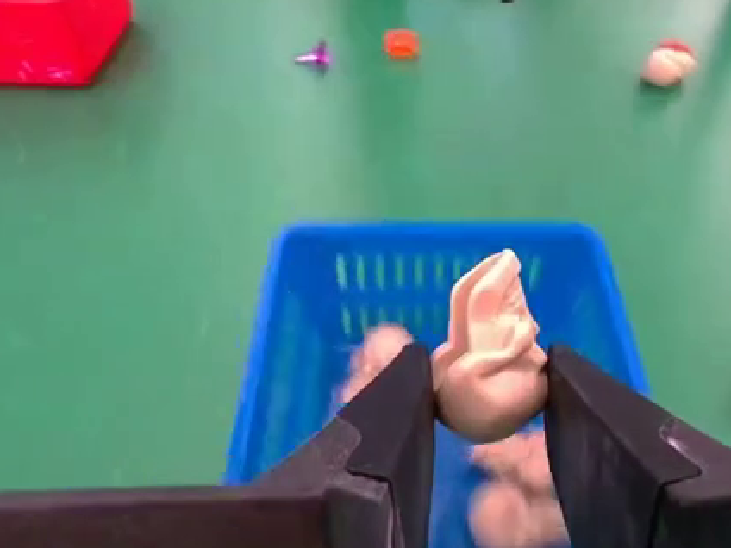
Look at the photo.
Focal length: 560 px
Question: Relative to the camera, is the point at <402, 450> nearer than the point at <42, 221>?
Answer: yes

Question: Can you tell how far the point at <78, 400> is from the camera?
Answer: 0.222 meters

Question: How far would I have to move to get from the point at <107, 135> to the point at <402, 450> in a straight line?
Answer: 0.310 meters

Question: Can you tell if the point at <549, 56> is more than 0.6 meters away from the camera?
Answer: no

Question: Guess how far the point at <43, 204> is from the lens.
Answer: 0.290 meters

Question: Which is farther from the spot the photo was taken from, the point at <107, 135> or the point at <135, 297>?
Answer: the point at <107, 135>

